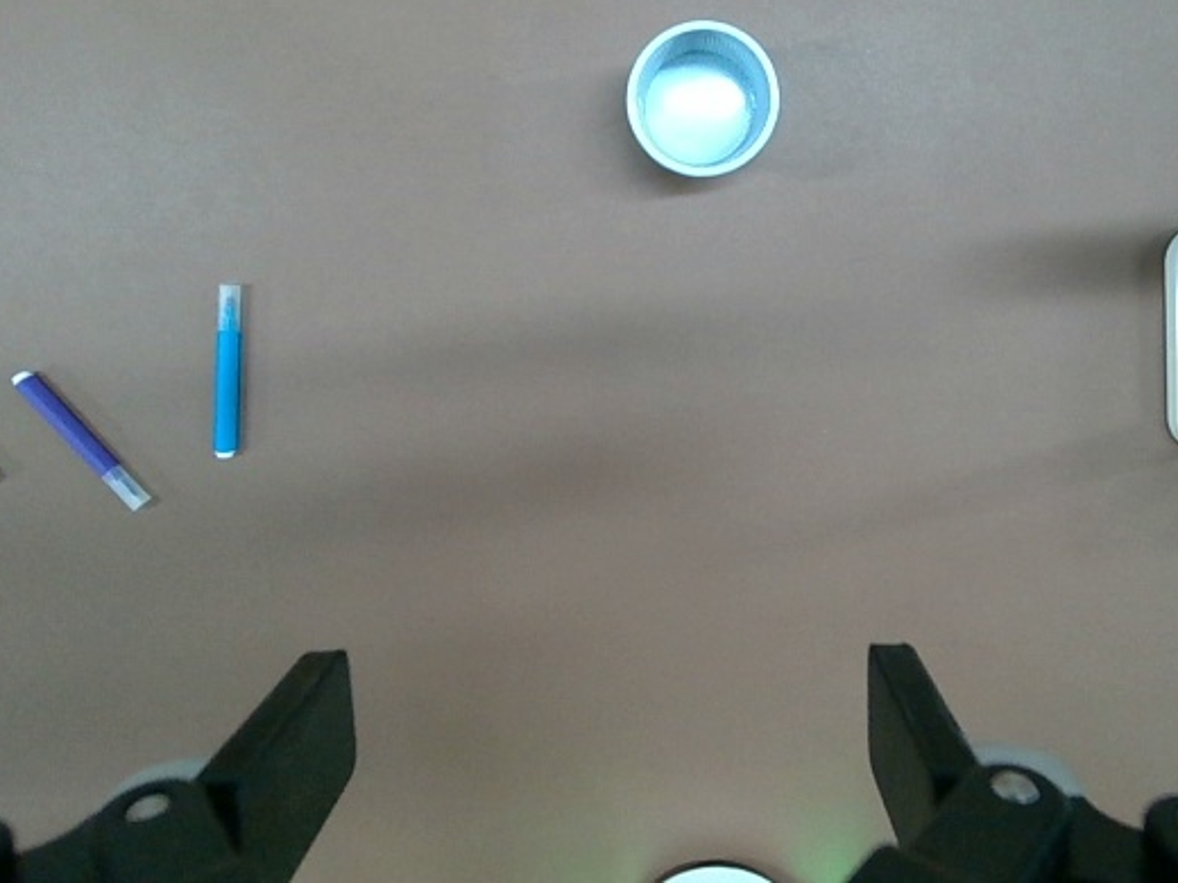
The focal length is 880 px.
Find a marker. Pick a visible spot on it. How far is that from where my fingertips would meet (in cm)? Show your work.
Where the fingertips would meet: at (611, 662), depth ≈ 16.4 cm
Marker: at (32, 386), depth ≈ 64.8 cm
Forward = object depth - fingertip depth = 64.8 - 16.4 = 48.4 cm
Right of the fingertips ≈ -46.4 cm
Down from the fingertips ≈ -2.8 cm
Distance = √(forward² + right² + down²) = √(48.4² + (-46.4)² + (-2.8)²) = 67.1 cm
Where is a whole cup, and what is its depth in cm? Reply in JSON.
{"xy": [701, 100], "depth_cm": 60.1}
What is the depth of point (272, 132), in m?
0.621
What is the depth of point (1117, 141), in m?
0.606
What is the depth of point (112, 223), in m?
0.635
